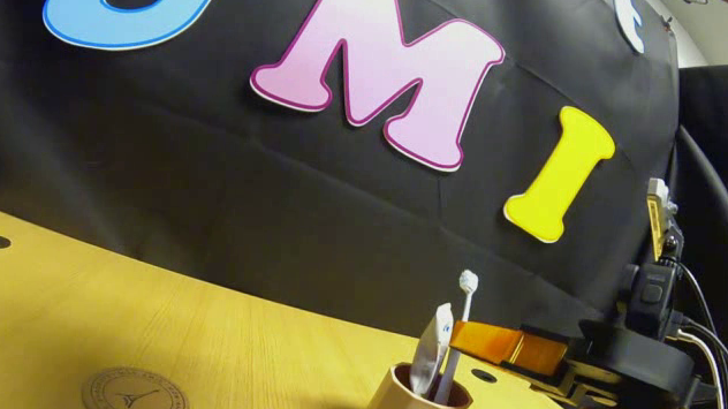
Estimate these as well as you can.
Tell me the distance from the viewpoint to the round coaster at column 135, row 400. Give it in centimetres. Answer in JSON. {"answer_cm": 20.8}
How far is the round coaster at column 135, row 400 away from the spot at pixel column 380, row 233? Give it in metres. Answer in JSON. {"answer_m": 0.456}
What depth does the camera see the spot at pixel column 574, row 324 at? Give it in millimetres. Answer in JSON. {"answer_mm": 763}
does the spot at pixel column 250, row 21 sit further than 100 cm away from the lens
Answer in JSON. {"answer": false}
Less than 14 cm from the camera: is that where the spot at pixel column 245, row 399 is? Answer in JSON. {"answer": false}
